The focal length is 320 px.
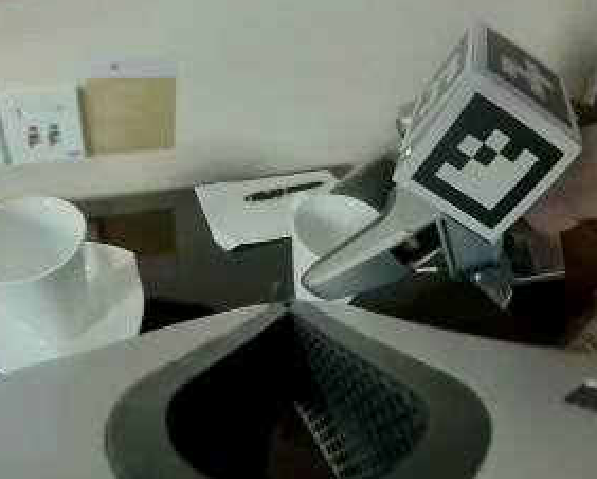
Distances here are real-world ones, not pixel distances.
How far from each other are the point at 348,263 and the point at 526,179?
0.362 ft

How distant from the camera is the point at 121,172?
358 mm

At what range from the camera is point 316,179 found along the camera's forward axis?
470mm

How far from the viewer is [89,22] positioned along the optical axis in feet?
0.742

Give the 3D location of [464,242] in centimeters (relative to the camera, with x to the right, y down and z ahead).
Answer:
(8.8, 0.5, 16.4)

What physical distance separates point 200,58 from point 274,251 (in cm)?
23.6

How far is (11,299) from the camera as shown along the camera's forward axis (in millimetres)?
170

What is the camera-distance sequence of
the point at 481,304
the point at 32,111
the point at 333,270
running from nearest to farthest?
the point at 333,270 → the point at 32,111 → the point at 481,304

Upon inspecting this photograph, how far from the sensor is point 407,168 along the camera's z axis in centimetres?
14.0

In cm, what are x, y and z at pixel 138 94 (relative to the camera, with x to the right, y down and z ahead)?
(-18.0, -15.3, 30.3)

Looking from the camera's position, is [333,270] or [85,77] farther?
[85,77]

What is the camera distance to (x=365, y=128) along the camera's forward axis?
50.7cm

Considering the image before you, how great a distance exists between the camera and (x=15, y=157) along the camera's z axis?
276 mm

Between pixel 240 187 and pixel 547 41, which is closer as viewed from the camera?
pixel 240 187

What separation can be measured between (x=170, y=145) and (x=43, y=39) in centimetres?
18.9

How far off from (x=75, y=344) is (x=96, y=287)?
0.056 metres

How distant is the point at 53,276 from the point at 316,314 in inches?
6.44

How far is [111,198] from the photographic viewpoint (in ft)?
1.199

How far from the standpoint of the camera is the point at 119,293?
265 mm

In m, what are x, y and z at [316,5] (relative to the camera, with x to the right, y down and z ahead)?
(0.025, -0.286, 0.321)

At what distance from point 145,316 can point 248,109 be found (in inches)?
10.67

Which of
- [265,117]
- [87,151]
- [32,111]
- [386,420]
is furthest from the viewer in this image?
[265,117]
